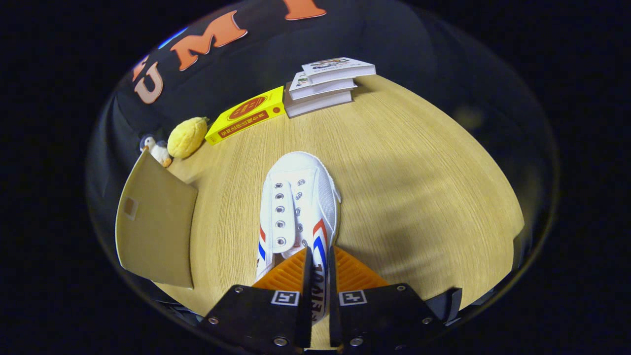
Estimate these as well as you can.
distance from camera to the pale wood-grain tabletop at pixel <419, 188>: 16.6 centimetres
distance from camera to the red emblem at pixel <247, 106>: 40.6 centimetres
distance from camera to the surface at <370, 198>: 17.9 centimetres
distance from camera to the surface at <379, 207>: 16.8 centimetres
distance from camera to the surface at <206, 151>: 40.0 centimetres
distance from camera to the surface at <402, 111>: 26.8 centimetres
